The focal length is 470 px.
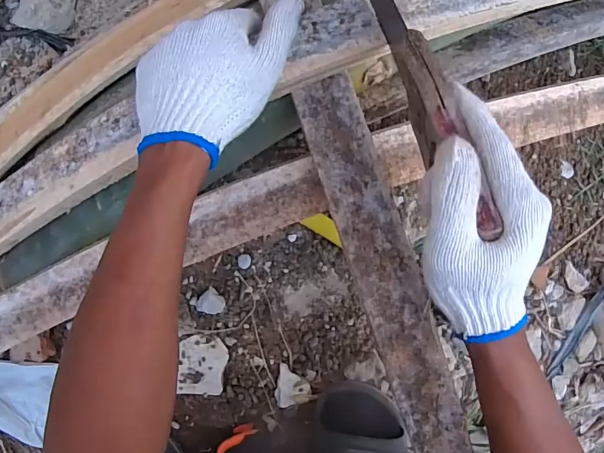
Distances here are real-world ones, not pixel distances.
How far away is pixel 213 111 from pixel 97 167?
0.12 m

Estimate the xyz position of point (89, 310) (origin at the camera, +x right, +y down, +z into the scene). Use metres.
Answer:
(-0.123, 0.044, 0.248)

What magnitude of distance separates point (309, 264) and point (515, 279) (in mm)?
259

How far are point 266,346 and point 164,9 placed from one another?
36.9 centimetres

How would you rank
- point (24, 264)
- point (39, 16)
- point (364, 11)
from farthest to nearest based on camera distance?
1. point (39, 16)
2. point (24, 264)
3. point (364, 11)

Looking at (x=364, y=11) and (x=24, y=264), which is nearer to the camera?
(x=364, y=11)

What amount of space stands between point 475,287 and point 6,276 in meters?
0.42

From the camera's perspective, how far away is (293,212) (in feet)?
1.28

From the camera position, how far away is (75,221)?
1.287ft

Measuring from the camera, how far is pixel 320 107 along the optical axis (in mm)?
359

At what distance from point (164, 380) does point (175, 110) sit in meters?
0.17

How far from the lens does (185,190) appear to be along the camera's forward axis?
0.934 feet

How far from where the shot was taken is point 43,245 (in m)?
0.39

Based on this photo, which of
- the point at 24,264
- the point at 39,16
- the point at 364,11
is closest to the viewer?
the point at 364,11

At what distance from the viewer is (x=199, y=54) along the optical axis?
0.30m

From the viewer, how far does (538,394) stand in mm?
279

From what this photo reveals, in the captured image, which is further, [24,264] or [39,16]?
[39,16]

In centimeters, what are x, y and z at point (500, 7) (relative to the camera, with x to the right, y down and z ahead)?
(15.1, -18.3, 32.8)

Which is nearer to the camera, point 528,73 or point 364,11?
point 364,11

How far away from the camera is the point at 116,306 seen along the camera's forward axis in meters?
0.25

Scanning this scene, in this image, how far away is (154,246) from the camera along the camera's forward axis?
26.7 centimetres

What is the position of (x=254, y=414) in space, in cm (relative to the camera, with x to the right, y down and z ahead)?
(-6.0, 21.7, 51.9)

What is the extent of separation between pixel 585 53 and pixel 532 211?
0.39 meters
